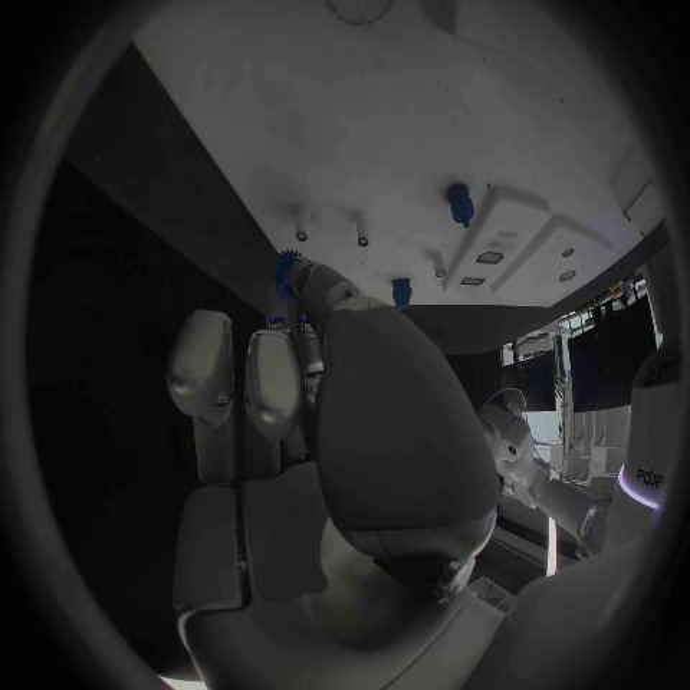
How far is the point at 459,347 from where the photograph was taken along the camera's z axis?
488 millimetres

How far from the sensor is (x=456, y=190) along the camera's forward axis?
0.090 m

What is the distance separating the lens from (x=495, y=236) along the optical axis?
10.9 centimetres

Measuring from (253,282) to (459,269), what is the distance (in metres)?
0.218

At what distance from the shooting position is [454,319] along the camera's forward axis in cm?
30.2

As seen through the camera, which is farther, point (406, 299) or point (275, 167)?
point (406, 299)

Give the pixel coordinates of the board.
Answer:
[433,88]

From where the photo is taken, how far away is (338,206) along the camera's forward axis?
11.5 centimetres

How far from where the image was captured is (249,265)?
17.6cm

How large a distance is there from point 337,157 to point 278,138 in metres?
0.032

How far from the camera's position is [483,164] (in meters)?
0.072

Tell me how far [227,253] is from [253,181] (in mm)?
83

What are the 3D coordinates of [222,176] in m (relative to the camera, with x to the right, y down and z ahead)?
(-0.072, -0.082, 0.086)

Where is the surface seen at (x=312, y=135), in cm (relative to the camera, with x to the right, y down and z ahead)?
(-1.4, -8.2, 7.3)

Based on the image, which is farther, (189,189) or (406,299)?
(406,299)

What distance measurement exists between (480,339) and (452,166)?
0.455 metres

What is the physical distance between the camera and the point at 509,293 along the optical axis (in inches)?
7.47

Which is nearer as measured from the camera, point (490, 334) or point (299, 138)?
point (299, 138)
